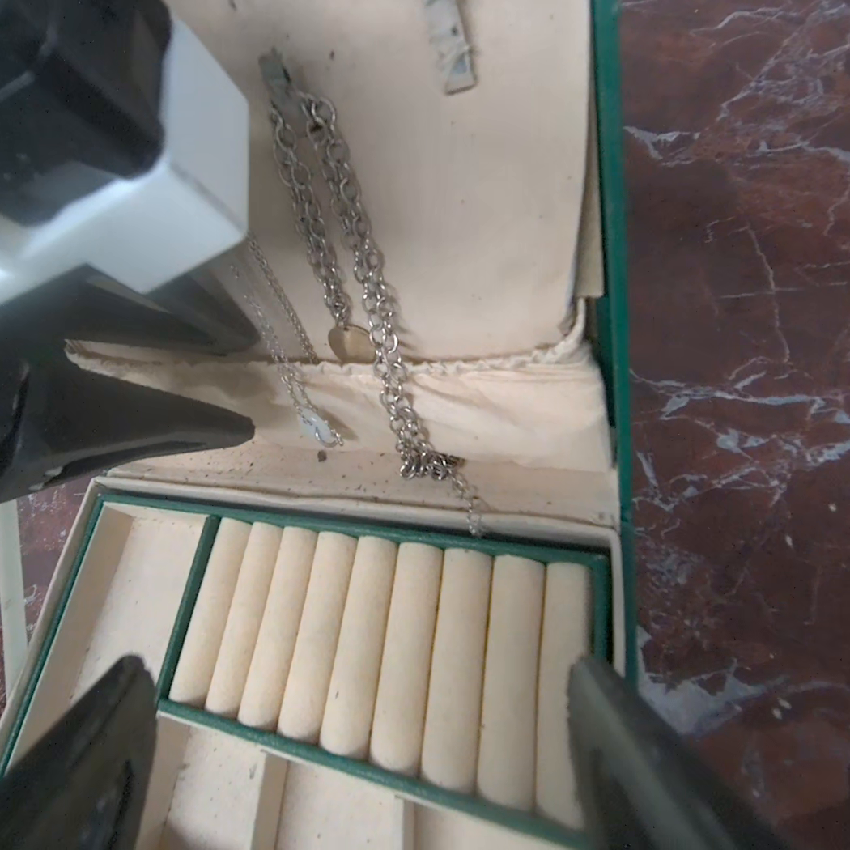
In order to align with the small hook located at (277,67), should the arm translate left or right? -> left
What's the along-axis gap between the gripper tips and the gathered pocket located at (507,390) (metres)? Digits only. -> 0.083
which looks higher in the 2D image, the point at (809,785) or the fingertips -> the fingertips
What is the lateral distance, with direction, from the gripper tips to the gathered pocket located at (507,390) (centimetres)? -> 4.4 to the right
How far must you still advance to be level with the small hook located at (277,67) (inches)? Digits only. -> 3.7
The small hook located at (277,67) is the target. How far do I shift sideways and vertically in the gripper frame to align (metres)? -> 0.022 to the left and 0.090 up
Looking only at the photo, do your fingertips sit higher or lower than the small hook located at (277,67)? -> lower
